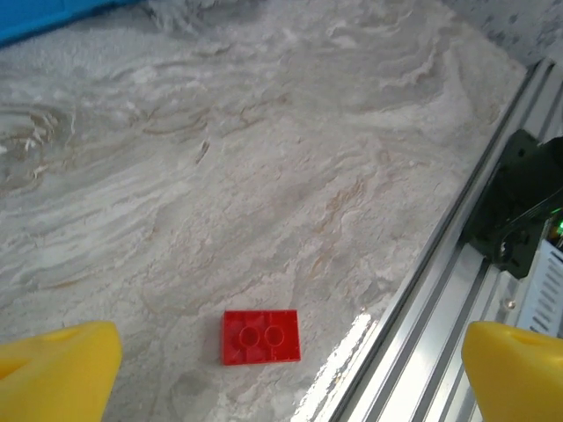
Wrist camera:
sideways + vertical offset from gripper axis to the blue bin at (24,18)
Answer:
199 mm to the left, then 92 mm up
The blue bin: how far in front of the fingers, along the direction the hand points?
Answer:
221 mm
